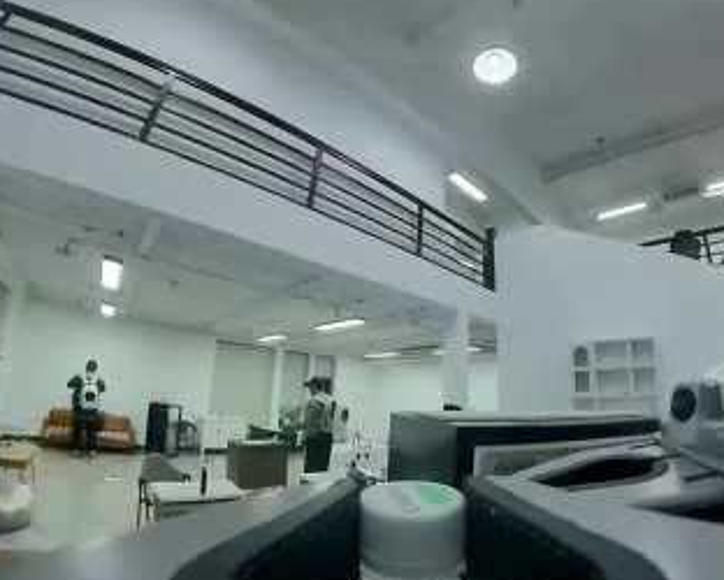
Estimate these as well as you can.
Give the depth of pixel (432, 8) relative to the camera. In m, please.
around 3.782 m
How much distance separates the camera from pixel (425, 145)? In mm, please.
around 5072 mm
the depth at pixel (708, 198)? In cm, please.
around 546.2 cm
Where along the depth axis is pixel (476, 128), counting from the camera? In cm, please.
around 542.3 cm
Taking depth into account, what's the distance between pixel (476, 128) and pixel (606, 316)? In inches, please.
around 146.5 in
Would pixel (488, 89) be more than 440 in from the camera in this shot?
no
